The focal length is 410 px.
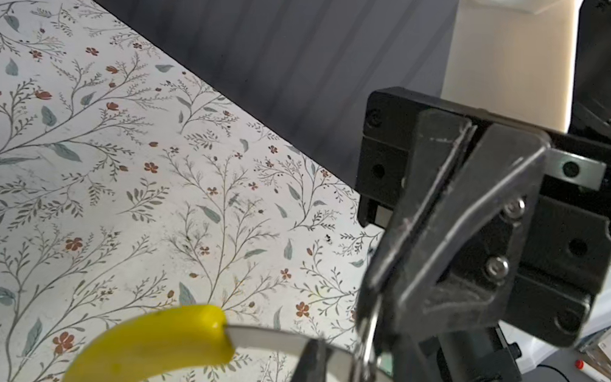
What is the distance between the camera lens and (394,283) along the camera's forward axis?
10.0cm

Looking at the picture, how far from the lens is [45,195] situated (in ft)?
1.52

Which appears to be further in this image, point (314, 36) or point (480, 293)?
point (314, 36)

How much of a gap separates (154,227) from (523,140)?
17.39 inches

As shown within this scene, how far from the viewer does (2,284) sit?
1.308 ft

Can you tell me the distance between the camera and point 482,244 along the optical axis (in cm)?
13.9

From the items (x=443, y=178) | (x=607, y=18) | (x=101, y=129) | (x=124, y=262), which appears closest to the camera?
(x=443, y=178)

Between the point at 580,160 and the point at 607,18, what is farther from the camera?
the point at 607,18

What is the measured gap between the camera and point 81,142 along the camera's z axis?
1.701ft

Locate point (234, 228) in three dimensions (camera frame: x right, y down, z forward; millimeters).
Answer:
(-85, 40, 548)

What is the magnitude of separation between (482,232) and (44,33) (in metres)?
0.66

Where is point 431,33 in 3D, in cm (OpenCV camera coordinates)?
(19.4, -22.6, 58.3)

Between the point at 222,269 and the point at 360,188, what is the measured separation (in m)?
0.35

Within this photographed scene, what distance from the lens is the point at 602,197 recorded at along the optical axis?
0.14 m

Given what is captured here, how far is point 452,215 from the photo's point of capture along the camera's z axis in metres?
0.11

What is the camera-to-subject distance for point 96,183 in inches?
19.53

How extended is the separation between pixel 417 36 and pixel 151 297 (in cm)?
47.5
